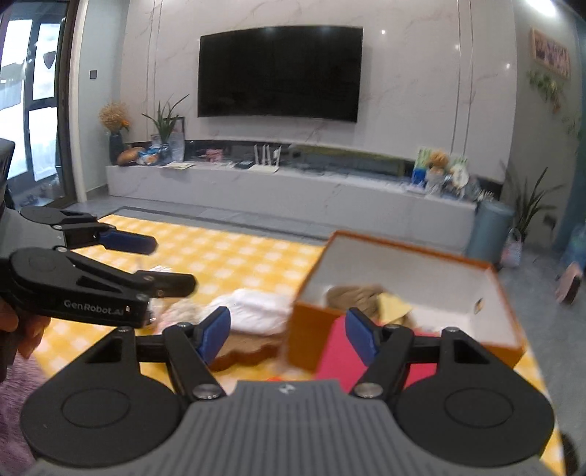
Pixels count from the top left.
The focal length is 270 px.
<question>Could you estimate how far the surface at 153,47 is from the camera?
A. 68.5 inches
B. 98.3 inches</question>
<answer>A</answer>
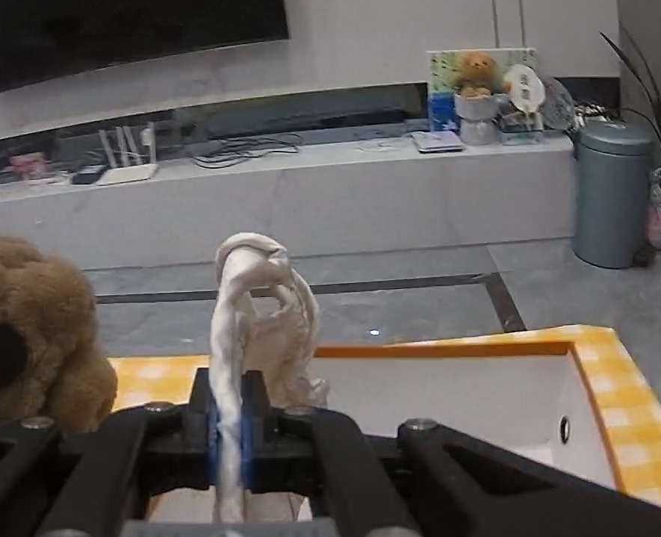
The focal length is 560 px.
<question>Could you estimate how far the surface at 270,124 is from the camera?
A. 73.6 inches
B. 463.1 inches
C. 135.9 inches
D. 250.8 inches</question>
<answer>A</answer>
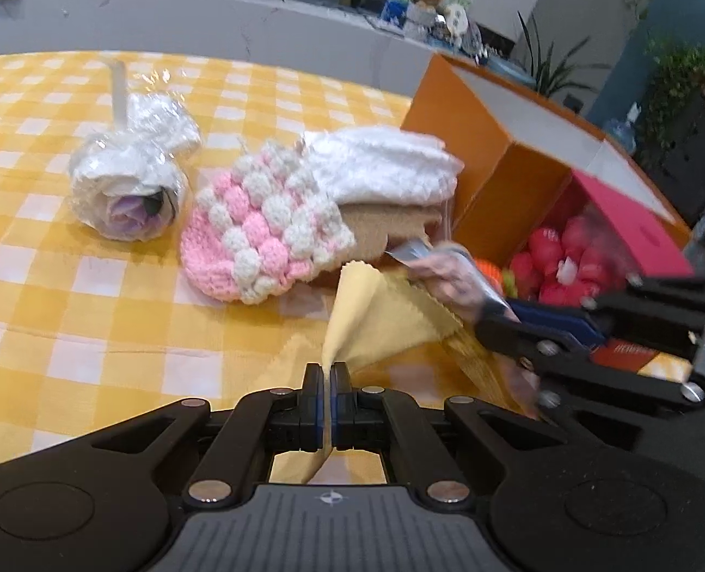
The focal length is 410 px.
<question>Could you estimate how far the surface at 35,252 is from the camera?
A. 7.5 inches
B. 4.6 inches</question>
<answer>A</answer>
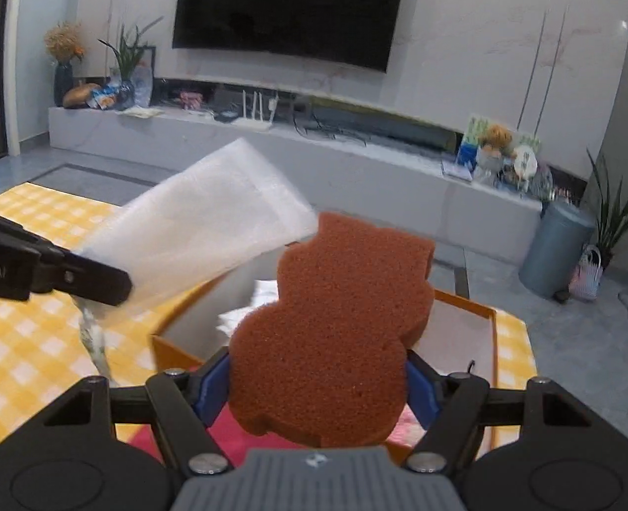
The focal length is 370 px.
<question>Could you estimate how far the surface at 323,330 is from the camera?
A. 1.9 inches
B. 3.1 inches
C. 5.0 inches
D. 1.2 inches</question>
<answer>C</answer>
